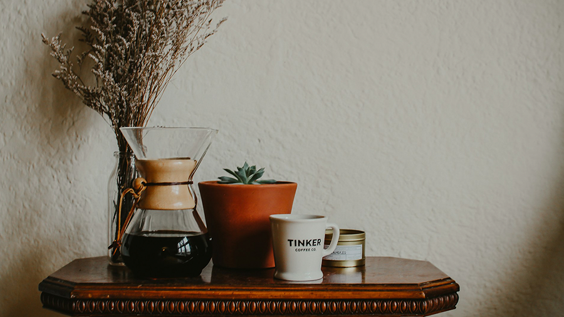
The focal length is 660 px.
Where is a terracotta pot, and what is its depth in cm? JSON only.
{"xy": [243, 221], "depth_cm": 98.5}
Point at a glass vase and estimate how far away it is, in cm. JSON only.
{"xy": [114, 196], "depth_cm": 104.7}
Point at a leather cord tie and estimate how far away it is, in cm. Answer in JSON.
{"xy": [136, 197], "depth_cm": 94.7}
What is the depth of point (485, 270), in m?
1.159
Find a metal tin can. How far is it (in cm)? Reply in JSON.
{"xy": [346, 249], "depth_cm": 100.8}
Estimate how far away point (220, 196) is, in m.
0.985
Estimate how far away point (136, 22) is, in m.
1.007
